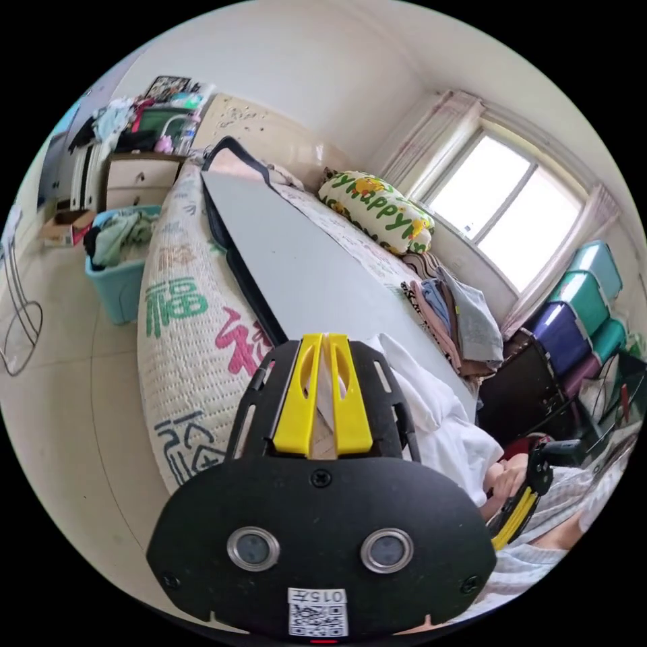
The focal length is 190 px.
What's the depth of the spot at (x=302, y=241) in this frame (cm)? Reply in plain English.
By my estimate, the spot at (x=302, y=241) is 52.5 cm from the camera.
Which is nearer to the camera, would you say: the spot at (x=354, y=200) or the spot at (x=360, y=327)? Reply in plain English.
Comparing the spot at (x=354, y=200) and the spot at (x=360, y=327), the smaller distance from the camera belongs to the spot at (x=360, y=327).
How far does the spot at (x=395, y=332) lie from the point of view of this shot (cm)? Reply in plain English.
The depth of the spot at (x=395, y=332) is 43.1 cm.
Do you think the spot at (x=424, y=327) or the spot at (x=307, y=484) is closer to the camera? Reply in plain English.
Comparing the spot at (x=424, y=327) and the spot at (x=307, y=484), the smaller distance from the camera belongs to the spot at (x=307, y=484).
